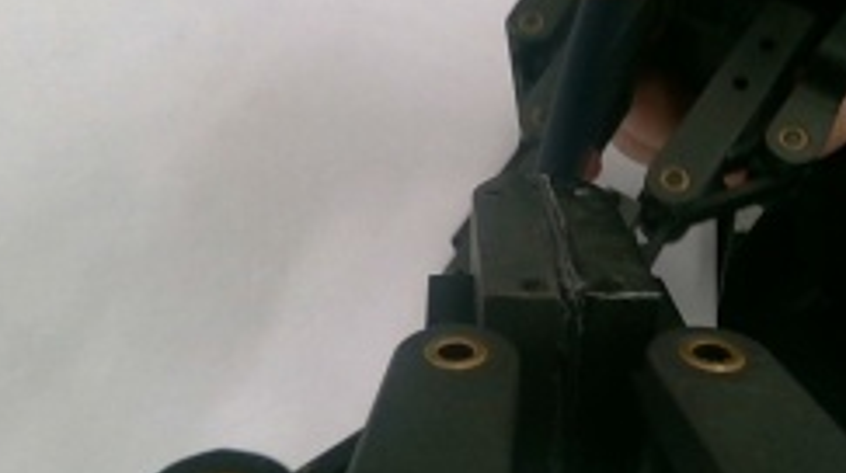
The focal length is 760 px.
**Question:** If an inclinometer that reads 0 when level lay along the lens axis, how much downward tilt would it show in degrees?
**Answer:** 45

